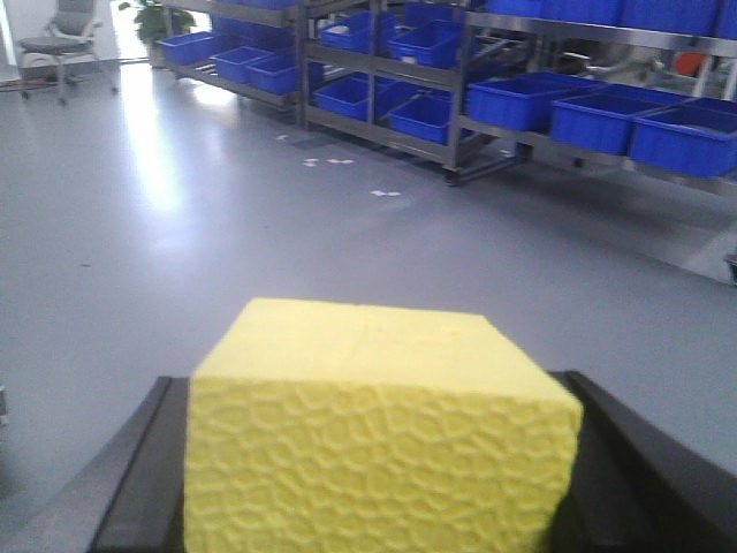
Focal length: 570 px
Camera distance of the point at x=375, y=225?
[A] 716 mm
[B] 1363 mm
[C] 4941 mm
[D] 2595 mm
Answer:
[D]
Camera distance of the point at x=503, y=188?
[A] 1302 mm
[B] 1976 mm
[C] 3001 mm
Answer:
[C]
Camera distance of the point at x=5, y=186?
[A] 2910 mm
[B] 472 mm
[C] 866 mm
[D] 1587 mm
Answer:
[A]
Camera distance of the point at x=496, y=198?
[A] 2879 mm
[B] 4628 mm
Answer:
[A]
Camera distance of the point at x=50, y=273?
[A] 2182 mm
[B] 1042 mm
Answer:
[A]
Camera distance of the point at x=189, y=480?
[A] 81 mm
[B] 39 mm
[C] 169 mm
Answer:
[A]
